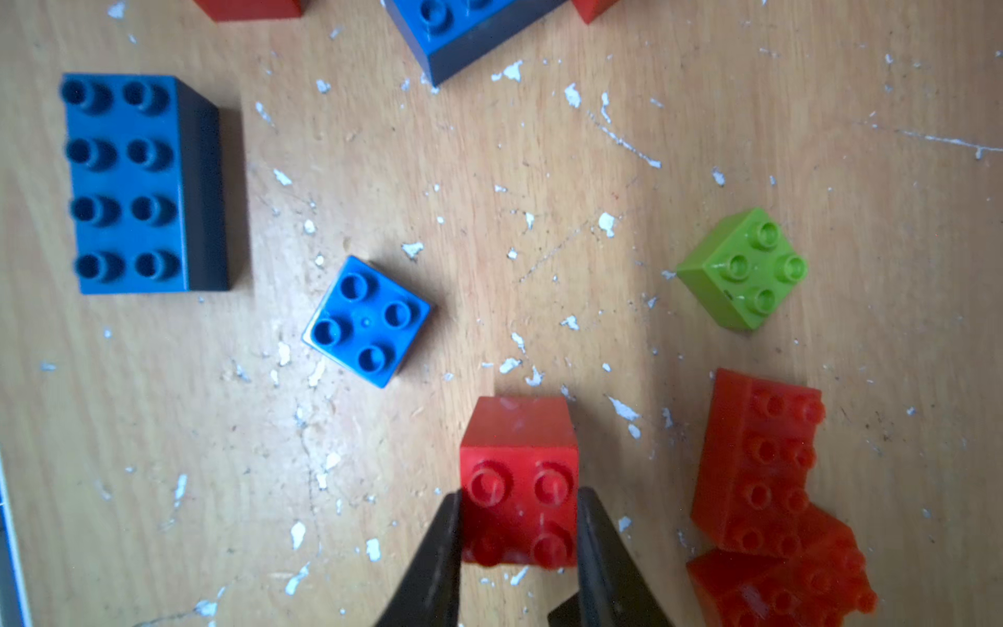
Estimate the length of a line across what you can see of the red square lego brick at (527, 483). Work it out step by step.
Actual span: about 2.9 cm
Edge pixels: (461, 483), (578, 483)
Span in pixels = 578 - 461 = 117 px
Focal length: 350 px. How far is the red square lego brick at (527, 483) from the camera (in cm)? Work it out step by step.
Depth = focal length * actual span / span in pixels = 350 * 2.9 / 117 = 8.7 cm
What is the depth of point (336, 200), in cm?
13.1
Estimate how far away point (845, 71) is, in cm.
15.0
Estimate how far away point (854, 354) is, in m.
0.16
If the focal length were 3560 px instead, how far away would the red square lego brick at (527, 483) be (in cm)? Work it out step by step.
Depth = focal length * actual span / span in pixels = 3560 * 2.9 / 117 = 88.2 cm
